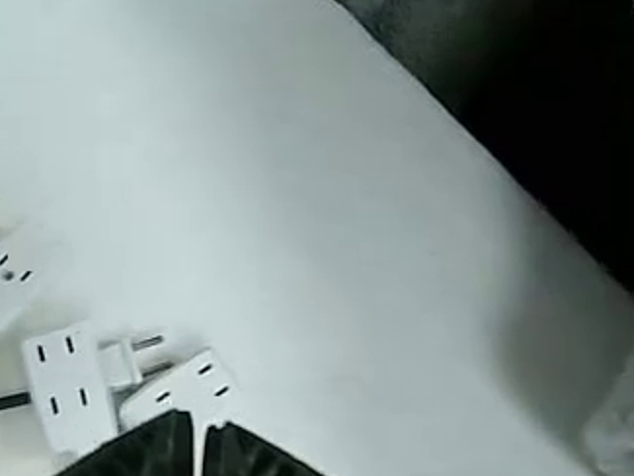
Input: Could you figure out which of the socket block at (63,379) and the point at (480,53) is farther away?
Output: The point at (480,53) is further away.
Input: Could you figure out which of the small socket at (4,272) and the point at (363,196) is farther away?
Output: The point at (363,196) is further away.
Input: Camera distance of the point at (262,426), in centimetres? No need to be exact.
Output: About 39 cm.
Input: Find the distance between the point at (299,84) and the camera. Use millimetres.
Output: Approximately 485 mm.
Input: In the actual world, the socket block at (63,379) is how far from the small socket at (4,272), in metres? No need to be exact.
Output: Around 0.06 m, point to point.
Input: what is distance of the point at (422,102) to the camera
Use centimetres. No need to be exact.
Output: Roughly 50 cm from the viewpoint.
